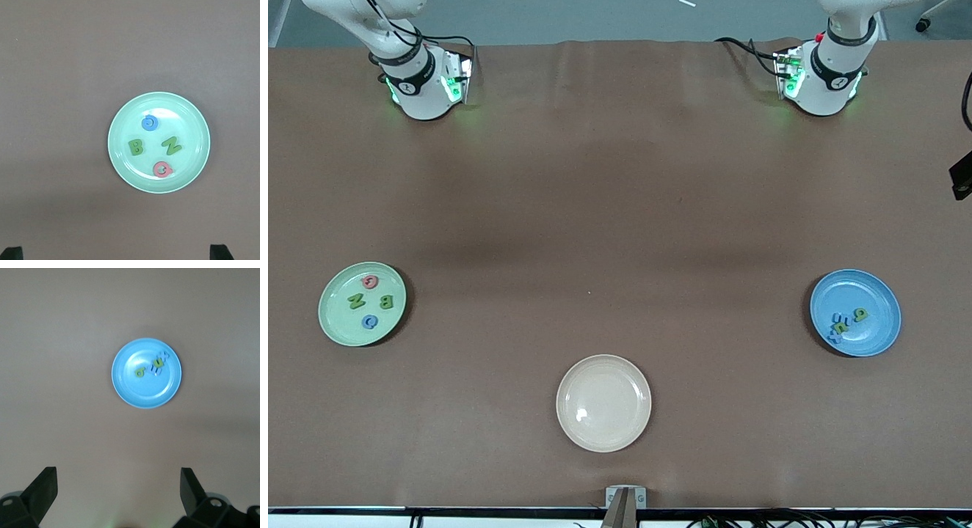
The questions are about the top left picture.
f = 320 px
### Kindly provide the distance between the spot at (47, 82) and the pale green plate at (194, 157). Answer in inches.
Around 13.0 inches.

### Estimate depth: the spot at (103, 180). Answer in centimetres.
64.7 centimetres.

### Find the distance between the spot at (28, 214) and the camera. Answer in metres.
0.660 metres from the camera.

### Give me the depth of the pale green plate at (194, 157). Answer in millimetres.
Maybe 621 millimetres.

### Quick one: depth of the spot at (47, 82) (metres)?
About 0.643 metres.

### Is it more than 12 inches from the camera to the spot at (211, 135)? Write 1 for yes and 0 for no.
1

